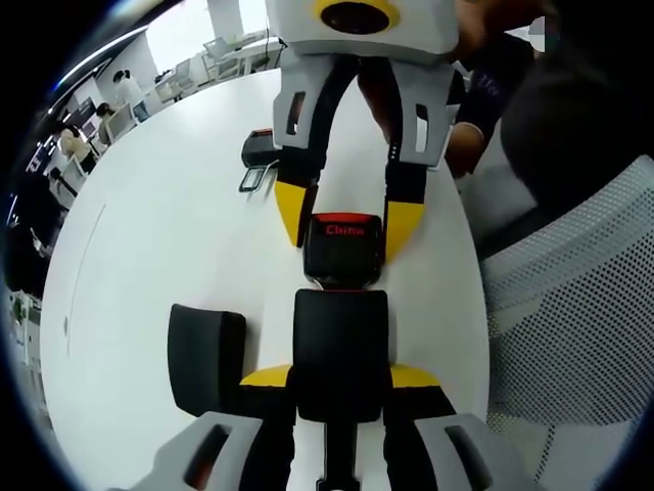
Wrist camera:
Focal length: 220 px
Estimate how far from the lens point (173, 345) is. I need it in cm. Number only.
10.4
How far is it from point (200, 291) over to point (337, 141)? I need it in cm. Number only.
20.2
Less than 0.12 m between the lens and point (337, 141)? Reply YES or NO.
NO
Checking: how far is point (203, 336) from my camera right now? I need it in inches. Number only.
4.2
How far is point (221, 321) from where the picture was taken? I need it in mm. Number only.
111
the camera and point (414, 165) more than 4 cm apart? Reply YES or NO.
YES
